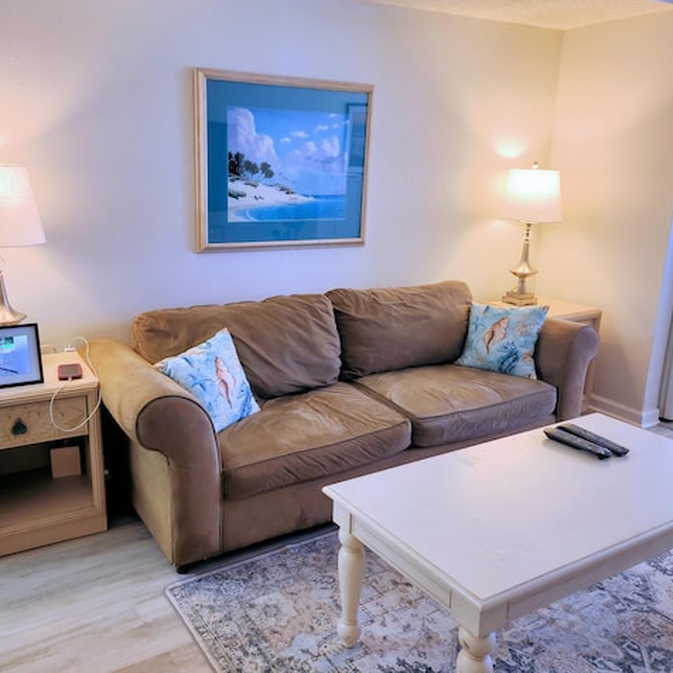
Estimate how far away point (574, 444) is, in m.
2.15
